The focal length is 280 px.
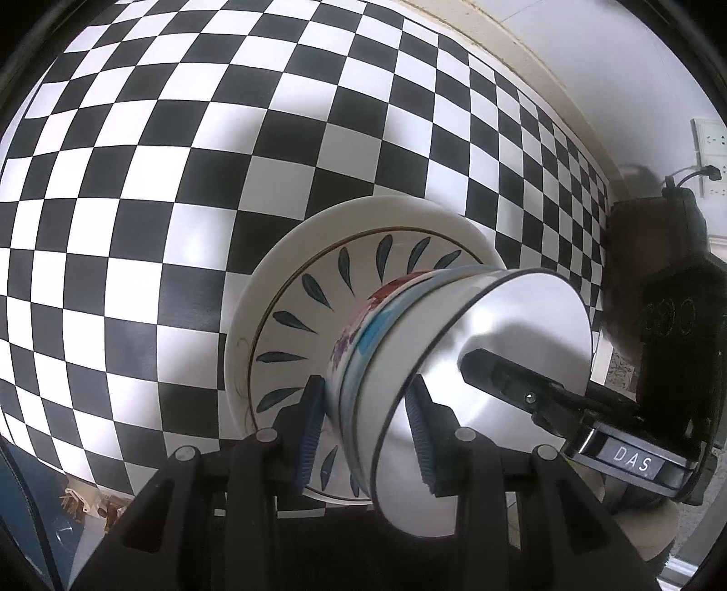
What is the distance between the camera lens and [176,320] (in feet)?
0.457

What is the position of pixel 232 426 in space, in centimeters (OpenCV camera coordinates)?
(-8.8, 8.1, 15.8)

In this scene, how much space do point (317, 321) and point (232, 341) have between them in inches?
1.84

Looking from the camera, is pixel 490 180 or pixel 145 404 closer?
pixel 145 404

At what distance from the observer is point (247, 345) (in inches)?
4.71

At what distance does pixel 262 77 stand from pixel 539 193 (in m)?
0.303

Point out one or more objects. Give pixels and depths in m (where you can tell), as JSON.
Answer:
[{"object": "wide white plate", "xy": [282, 255], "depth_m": 0.121}, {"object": "top bowl", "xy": [509, 314]}, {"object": "checkered tablecloth", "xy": [136, 182]}, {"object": "blue-leaf plate", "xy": [318, 282], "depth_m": 0.136}, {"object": "blue band", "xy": [364, 328]}]

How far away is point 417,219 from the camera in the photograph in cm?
14.5

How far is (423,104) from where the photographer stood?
7.32 inches

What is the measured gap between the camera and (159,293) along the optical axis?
0.133 meters

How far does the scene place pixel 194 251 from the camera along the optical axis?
0.140 meters

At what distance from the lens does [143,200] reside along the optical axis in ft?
0.396

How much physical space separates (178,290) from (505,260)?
267mm

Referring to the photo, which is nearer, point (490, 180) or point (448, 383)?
point (448, 383)

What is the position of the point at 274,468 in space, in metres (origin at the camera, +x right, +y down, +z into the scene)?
(-0.025, 0.047, 0.067)

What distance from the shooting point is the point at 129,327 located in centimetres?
12.6

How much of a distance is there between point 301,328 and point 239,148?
119 mm

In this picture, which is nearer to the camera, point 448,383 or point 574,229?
point 448,383
